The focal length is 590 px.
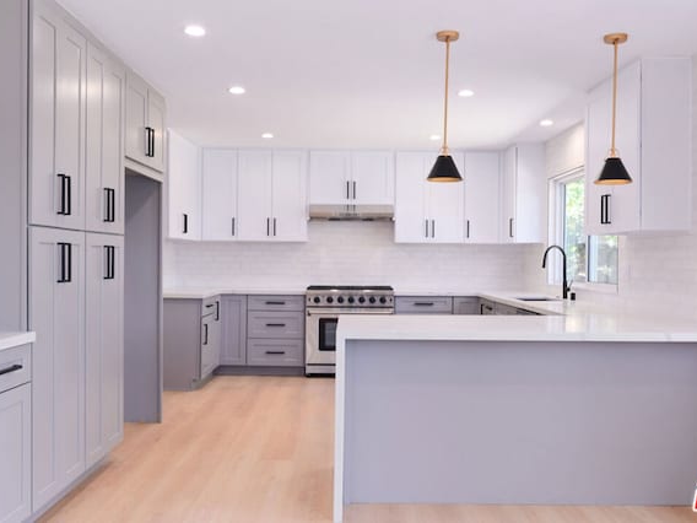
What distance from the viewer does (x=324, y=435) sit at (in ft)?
13.5

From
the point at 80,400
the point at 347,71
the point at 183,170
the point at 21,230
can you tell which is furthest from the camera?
the point at 183,170

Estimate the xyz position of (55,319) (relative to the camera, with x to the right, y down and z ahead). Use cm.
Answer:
(-138, 27, 281)

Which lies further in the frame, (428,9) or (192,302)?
(192,302)

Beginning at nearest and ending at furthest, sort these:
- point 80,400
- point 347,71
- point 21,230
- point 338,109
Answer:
point 21,230, point 80,400, point 347,71, point 338,109

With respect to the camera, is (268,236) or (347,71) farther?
(268,236)

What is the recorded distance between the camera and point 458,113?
15.5ft

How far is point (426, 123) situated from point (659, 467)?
3205 mm

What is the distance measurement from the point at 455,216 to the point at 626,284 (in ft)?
8.15

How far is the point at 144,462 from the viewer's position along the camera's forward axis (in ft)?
11.7

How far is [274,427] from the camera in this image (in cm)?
430

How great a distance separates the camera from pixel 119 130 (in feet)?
11.6

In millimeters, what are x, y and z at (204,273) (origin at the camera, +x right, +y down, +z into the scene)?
(-1638, 132, 6747)

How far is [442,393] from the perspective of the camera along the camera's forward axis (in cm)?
299

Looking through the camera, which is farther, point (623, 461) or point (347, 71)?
point (347, 71)

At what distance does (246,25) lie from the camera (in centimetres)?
304

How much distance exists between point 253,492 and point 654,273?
2.79 metres

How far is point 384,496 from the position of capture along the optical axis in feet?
9.78

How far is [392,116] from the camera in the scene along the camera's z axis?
4838 mm

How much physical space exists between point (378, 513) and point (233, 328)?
3.59 meters

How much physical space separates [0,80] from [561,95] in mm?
3430

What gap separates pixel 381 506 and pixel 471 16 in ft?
8.07

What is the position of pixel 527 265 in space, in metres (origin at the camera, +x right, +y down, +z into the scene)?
(1.98, 0.05, 6.51)
